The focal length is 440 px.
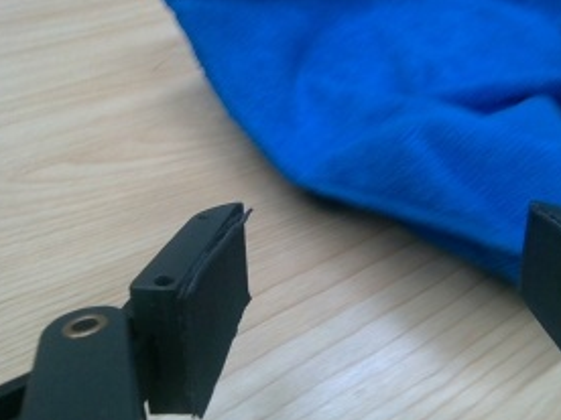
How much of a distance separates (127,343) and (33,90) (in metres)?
0.221

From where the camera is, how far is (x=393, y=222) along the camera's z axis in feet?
0.597

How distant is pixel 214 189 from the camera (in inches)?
7.75

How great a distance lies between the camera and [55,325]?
7.1cm

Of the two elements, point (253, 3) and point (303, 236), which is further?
point (253, 3)

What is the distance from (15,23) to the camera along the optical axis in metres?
0.285

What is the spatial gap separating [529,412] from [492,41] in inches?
8.73

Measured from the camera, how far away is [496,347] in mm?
146

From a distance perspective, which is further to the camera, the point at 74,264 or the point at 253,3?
the point at 253,3

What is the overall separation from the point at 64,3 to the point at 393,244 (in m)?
0.265

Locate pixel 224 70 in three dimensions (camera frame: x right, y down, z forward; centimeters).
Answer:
(-2.5, -6.4, 20.7)

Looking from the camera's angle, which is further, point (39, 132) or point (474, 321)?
point (39, 132)

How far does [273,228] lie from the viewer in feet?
0.600

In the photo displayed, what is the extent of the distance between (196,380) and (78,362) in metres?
0.019

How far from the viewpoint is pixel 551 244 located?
0.275 feet

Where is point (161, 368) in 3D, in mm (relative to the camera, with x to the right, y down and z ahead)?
(-19, 25, 73)

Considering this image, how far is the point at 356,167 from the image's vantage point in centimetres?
16.4

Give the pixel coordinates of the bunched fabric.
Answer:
[446,106]
